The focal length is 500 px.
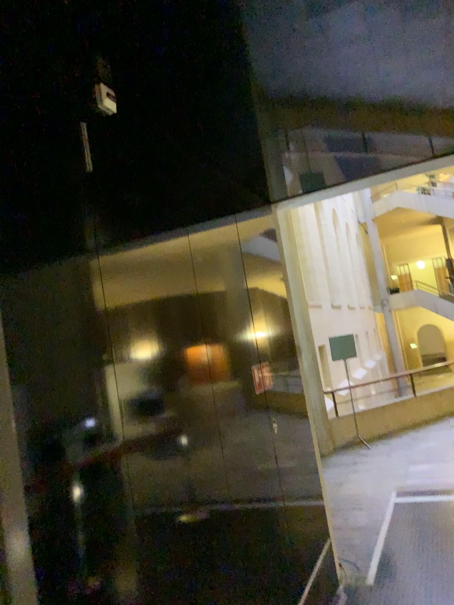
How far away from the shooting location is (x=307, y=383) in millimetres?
3840

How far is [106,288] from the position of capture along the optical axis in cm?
166

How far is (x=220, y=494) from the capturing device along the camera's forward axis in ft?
7.04

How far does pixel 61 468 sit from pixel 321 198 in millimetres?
3005

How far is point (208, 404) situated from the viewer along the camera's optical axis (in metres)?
2.13

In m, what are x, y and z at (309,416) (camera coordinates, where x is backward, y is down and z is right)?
(-3.90, 0.93, 0.65)

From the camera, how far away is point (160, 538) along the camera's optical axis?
5.51 feet

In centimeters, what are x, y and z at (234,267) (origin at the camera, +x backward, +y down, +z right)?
(-283, -16, 5)

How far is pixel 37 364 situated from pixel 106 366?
32 cm

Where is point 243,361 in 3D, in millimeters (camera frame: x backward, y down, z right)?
(-2842, 372, 100)

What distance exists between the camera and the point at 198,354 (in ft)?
6.98

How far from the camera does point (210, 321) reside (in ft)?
7.94

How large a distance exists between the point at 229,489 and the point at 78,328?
117cm

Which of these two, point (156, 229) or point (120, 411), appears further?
point (156, 229)

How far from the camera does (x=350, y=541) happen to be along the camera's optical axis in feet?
14.8

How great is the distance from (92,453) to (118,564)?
1.09ft

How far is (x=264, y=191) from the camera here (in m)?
3.91

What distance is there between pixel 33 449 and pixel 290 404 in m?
2.48

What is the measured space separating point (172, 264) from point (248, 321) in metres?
1.02
